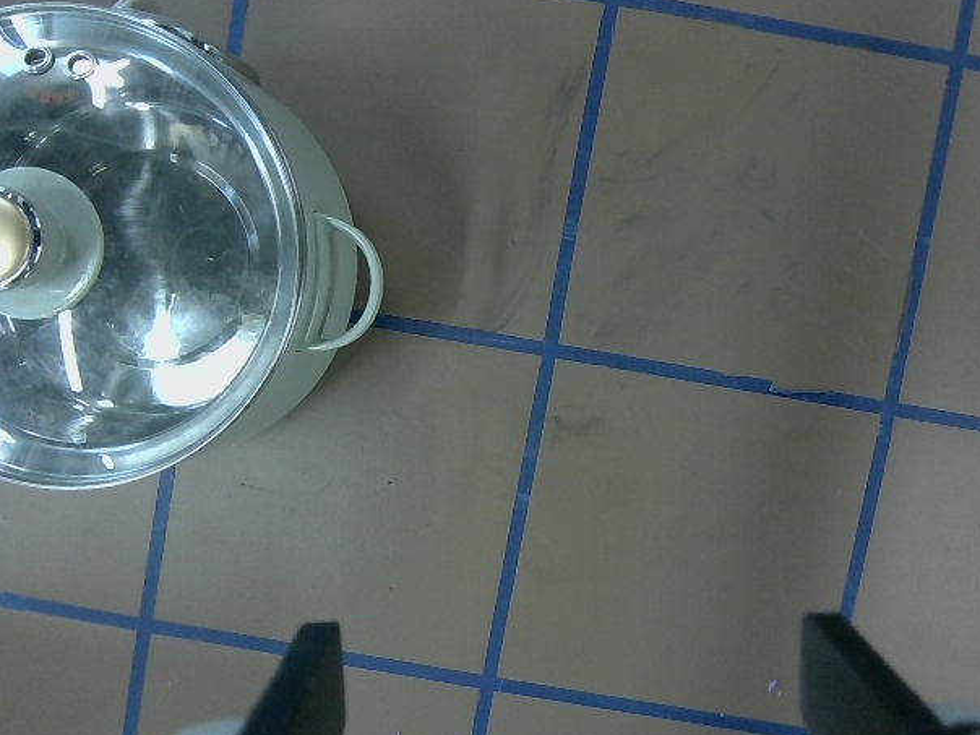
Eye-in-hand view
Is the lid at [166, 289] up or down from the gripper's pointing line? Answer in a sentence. To aim directly at the lid at [166, 289], the end effector must shift, in its own frame, up.
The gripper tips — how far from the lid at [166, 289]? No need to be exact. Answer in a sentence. Distance from the claw tips to the lid at [166, 289] is estimated at 31 centimetres.
